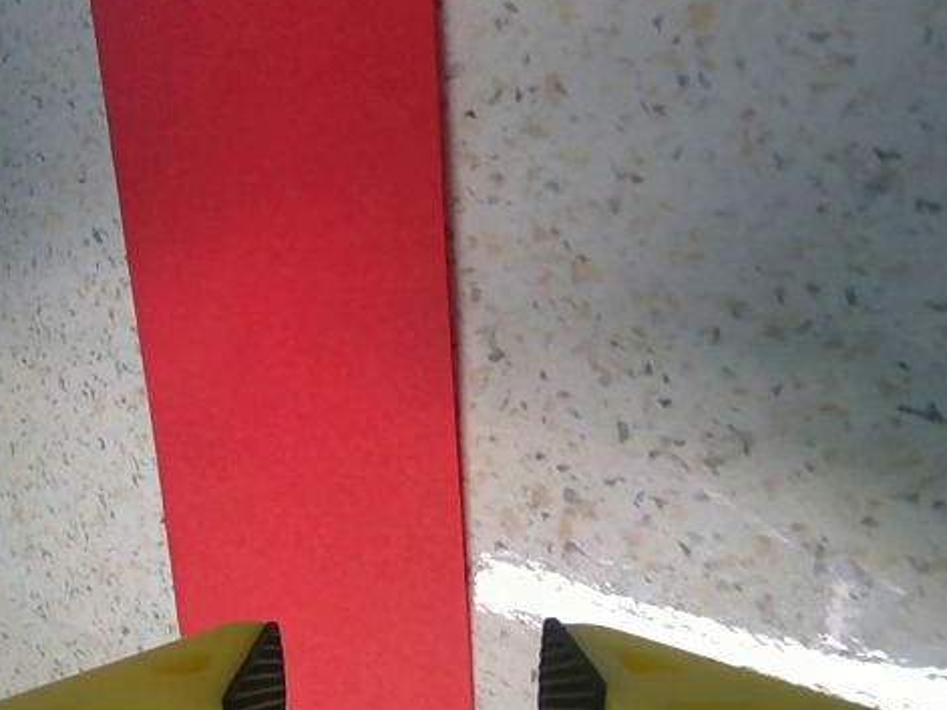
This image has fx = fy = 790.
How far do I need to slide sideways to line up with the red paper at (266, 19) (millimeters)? Left 30 mm
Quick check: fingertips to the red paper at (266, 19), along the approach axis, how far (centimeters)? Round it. Approx. 11 cm
